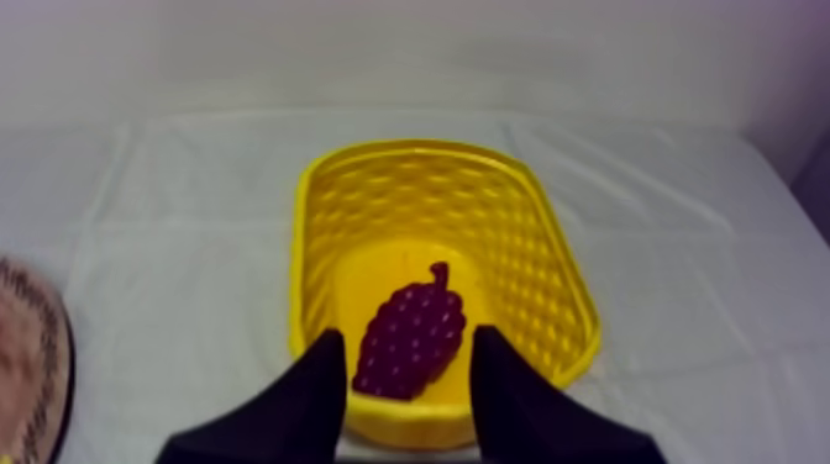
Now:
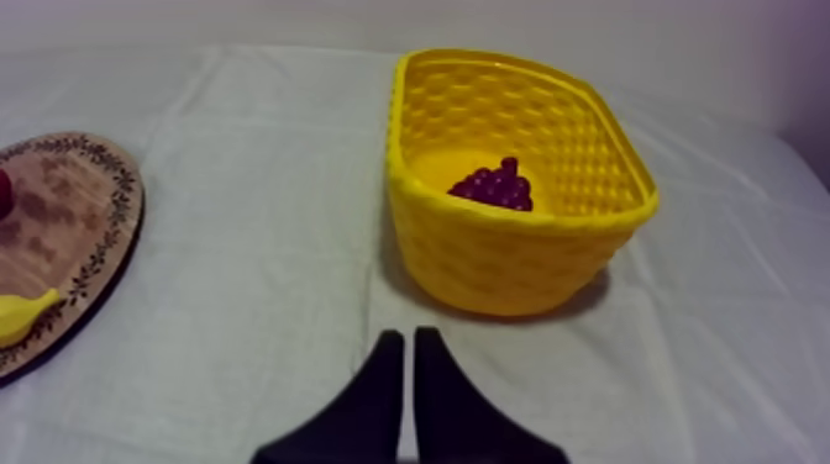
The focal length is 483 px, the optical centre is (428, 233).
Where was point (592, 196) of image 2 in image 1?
[532, 303]
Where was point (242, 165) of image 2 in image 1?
[162, 287]
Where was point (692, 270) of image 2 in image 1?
[647, 350]
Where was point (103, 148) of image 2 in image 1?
[24, 278]
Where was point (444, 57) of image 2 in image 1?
[355, 153]
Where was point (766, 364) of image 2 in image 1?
[724, 445]
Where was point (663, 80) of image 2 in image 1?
[616, 100]
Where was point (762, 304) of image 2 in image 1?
[723, 373]
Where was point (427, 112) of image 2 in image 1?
[345, 212]
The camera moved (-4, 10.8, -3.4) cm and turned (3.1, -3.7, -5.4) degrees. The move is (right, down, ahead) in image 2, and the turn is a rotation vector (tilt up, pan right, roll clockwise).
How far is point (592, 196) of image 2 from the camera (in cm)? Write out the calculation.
Match in image 1: (532, 303)
Lens distortion: small
With the camera's turn undone = (532, 303) rotated by (-3.1, 3.7, 5.4) degrees = (558, 342)
Shift in y = 342 - 196 = 146 px
Pixels from centre = 342 - 233 = 109 px
Depth = (focal length * move down - pixels from centre * move ahead) / shift = (483 * 10.8 - 109 * (-3.4)) / 146 = (5216.4 - (-370.6)) / 146 = 5587 / 146 = 38.3 cm
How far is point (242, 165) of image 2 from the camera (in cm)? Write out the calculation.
Match in image 1: (162, 287)
Lens distortion: too large to triangulate
Depth ≈ 41.4 cm
